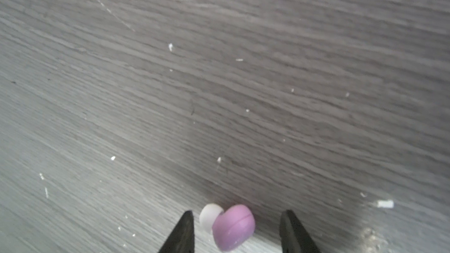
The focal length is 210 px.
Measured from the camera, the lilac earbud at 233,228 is 4 inches away.
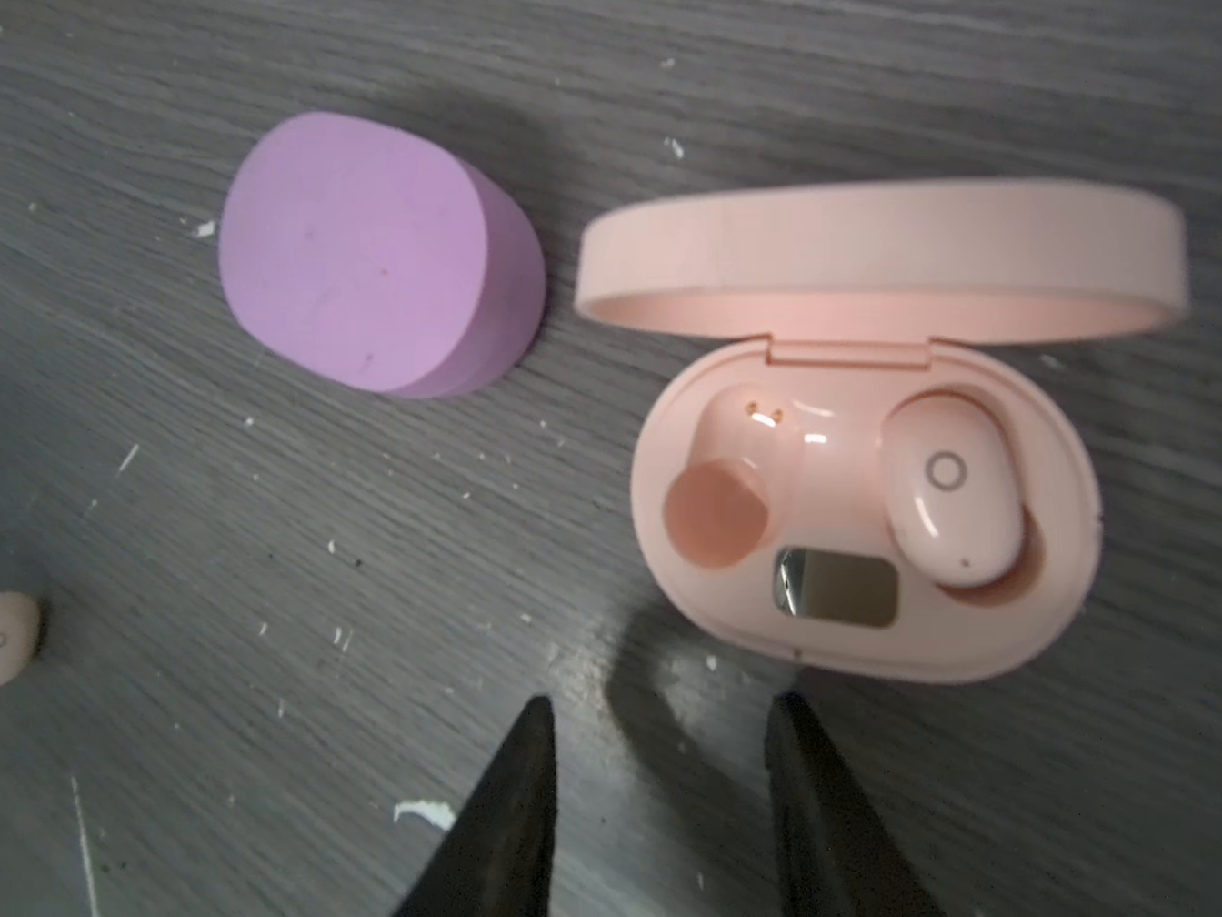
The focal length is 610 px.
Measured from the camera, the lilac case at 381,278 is 4 inches away.
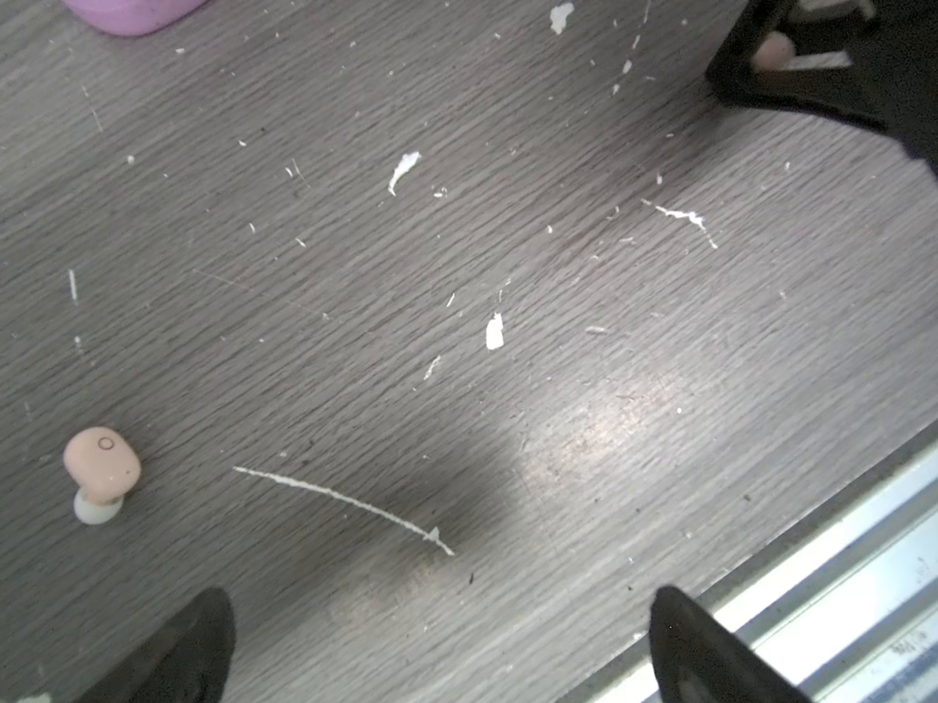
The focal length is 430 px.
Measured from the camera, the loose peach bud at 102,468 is 5 inches away.
